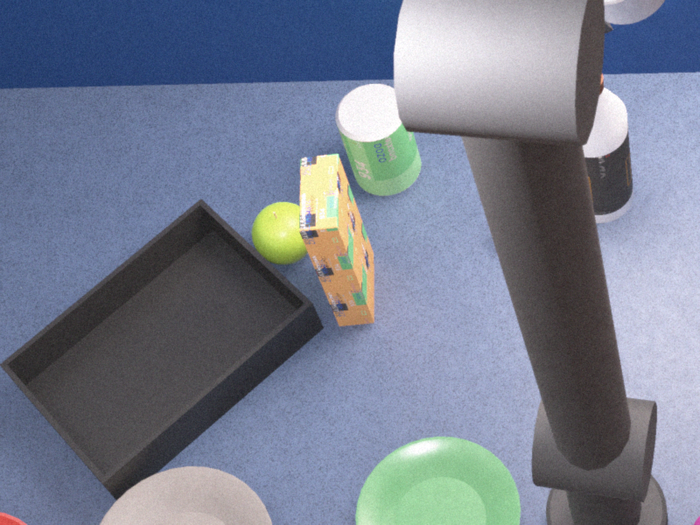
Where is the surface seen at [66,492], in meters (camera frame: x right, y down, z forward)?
(-0.286, 0.232, 1.585)

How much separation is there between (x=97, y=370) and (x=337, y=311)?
26.7cm

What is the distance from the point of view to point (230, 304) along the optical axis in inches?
65.30

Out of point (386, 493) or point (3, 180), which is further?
point (3, 180)

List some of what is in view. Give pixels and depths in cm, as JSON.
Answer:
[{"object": "box", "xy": [336, 240], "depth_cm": 147.9}]

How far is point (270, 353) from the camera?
5.199 ft

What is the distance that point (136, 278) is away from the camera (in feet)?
5.491

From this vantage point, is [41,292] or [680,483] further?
[41,292]

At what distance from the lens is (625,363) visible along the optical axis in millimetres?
1535

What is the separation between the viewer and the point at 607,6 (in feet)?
3.970

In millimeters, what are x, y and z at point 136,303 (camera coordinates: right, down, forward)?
(-230, 44, 1684)

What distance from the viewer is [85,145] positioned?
1.816 metres

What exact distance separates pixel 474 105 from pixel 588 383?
1.280 feet

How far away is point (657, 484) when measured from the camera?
1430 mm

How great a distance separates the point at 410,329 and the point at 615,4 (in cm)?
49.9

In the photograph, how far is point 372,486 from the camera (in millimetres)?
1500

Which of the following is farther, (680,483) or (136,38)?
(136,38)

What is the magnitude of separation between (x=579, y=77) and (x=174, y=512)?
902 millimetres
